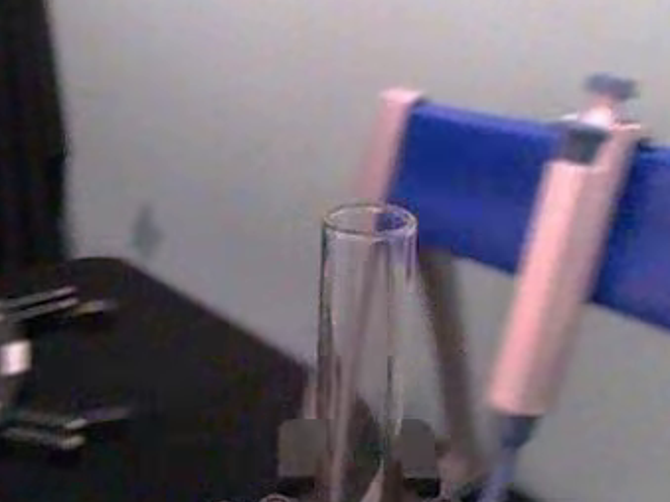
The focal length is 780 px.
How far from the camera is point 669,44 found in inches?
15.69

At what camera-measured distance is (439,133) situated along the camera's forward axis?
0.38 meters

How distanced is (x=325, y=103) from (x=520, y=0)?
199 mm

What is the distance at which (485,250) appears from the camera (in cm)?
35.8

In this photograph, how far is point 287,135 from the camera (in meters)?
0.66

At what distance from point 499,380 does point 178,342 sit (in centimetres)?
46.4

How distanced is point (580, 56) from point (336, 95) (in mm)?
214

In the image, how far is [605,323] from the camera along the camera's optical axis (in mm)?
461

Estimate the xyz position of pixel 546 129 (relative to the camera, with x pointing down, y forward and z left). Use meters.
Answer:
(-0.054, 0.344, -0.094)

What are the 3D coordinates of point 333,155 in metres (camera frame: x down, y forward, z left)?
(-0.077, 0.619, 0.002)

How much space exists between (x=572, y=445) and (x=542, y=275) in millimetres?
236

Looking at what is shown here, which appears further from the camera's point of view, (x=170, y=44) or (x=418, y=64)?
(x=170, y=44)

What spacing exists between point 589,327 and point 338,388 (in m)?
0.37

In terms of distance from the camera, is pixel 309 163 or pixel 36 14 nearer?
pixel 309 163

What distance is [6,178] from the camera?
38.55 inches

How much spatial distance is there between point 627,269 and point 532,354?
5.0cm

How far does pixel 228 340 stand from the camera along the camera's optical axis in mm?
735

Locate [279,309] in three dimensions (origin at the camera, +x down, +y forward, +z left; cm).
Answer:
(5.3, 72.3, 5.1)

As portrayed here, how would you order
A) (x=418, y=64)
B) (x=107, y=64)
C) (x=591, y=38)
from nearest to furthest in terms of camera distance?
(x=591, y=38) < (x=418, y=64) < (x=107, y=64)

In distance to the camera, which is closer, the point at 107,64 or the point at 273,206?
the point at 273,206

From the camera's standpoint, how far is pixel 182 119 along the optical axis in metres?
0.78

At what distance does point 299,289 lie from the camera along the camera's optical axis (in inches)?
27.25

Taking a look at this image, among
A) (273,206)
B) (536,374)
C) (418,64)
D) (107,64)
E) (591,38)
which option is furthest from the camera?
(107,64)
